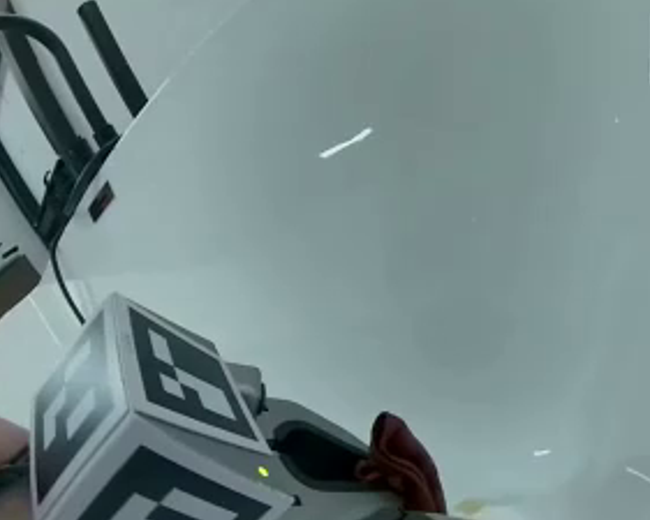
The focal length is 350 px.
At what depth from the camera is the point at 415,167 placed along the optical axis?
0.815ft

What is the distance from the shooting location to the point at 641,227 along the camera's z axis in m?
0.161

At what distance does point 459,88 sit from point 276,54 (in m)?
0.154

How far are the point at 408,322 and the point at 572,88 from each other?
212mm

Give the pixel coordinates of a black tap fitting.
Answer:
[100, 119]

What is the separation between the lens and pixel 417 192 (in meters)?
0.253

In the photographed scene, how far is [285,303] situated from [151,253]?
24.5cm

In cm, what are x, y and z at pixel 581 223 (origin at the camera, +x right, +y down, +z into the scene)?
(16.0, -3.1, 18.9)

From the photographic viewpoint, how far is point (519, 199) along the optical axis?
211 mm

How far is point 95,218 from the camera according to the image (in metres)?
0.565

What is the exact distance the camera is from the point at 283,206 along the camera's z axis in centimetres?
33.0

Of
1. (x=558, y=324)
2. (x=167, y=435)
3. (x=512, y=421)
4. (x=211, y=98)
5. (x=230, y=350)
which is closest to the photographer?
(x=167, y=435)

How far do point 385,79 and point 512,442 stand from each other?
12.08 inches

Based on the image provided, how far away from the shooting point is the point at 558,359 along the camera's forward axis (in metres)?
0.214

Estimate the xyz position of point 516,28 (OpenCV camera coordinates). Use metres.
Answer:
(0.106, -0.148, 0.183)

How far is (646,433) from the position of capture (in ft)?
0.519

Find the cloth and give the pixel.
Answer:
(403, 458)

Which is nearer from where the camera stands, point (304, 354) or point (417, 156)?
point (417, 156)

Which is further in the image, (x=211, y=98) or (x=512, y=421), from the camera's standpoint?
(x=211, y=98)
